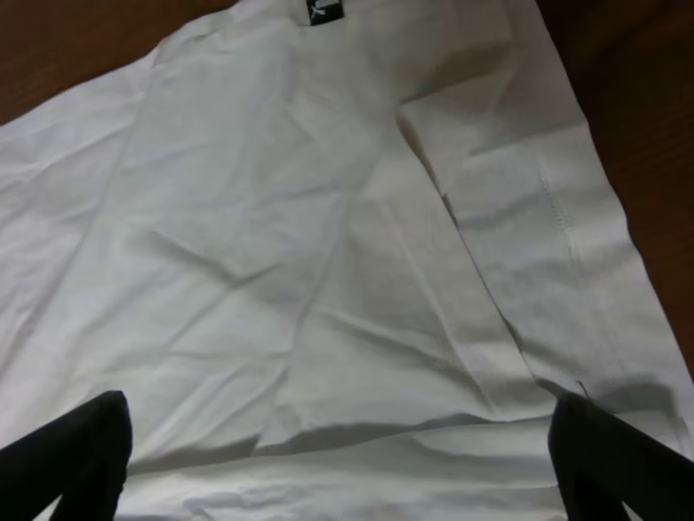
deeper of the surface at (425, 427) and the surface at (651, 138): the surface at (425, 427)
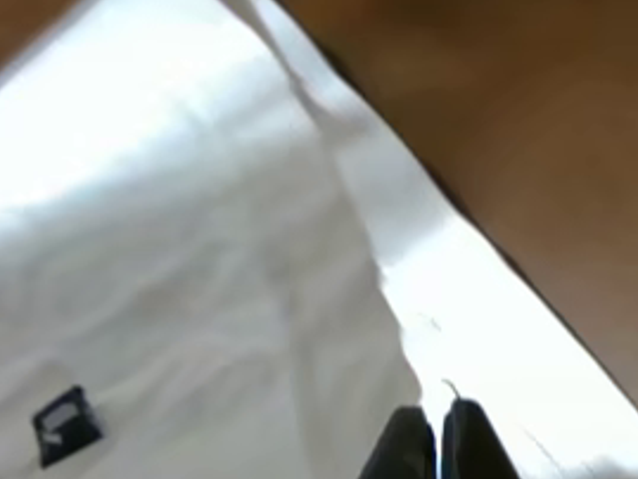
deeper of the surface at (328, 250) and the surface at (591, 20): the surface at (328, 250)
